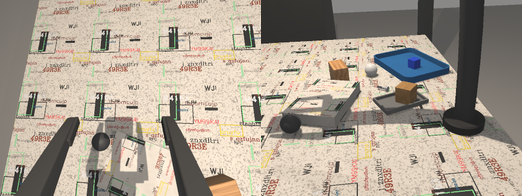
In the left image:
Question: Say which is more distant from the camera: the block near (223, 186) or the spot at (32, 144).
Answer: the spot at (32, 144)

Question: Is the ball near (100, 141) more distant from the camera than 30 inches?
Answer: no

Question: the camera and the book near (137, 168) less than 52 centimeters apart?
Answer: yes

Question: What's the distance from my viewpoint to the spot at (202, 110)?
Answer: approximately 39.8 centimeters

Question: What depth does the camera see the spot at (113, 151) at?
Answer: approximately 37.2 centimeters

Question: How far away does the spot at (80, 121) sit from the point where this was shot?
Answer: approximately 42.6 centimeters

